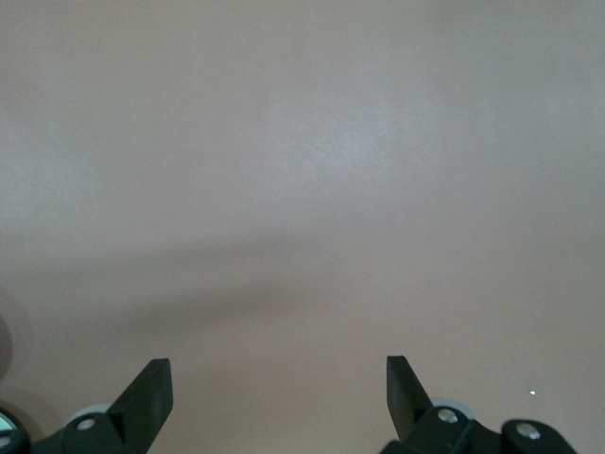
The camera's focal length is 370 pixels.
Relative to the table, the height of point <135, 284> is 0.0 centimeters.
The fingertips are 46.2 centimeters off the table.
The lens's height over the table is 61.9 centimeters.
